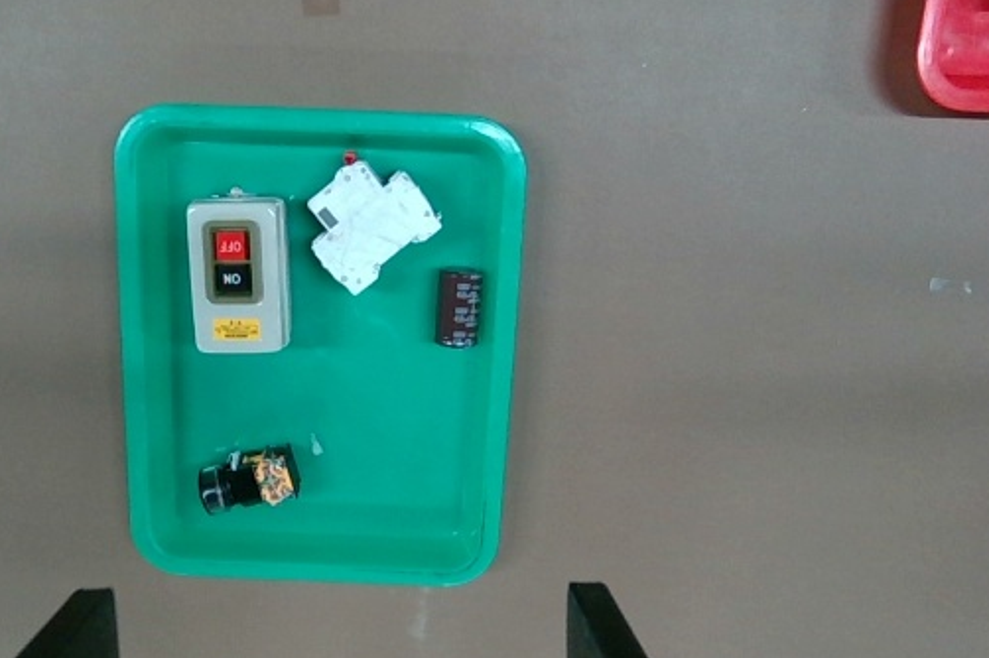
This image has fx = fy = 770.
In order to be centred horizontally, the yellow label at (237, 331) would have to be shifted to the right.
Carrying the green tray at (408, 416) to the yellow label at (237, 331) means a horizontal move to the left in the frame.
